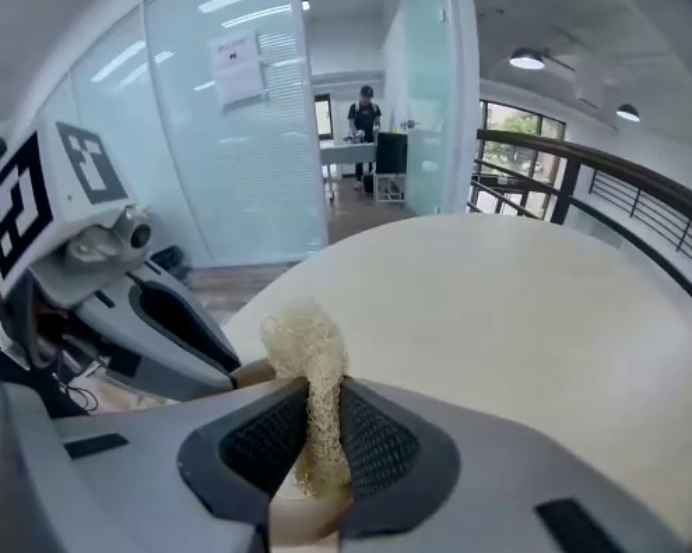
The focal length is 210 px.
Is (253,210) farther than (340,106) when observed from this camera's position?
No

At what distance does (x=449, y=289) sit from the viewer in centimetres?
26.6

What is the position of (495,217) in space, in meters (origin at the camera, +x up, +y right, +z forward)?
(0.141, 0.366, 0.450)

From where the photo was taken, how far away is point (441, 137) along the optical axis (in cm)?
128.9

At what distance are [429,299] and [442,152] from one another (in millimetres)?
1524

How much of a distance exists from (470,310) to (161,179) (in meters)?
2.062

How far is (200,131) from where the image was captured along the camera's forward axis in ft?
3.514

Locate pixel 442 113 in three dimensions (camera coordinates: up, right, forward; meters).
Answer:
(1.110, 0.688, 1.175)

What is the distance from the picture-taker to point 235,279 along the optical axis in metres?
1.543

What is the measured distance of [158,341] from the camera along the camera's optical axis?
3.51 inches

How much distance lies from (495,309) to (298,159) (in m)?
1.403

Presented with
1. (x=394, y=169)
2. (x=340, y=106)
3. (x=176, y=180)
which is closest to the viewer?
(x=176, y=180)

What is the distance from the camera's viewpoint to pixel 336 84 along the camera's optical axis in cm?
313.3

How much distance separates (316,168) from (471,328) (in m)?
1.380

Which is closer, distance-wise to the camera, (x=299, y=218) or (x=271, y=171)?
(x=271, y=171)

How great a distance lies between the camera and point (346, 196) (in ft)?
10.445

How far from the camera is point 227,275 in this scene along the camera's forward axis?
159.2 centimetres
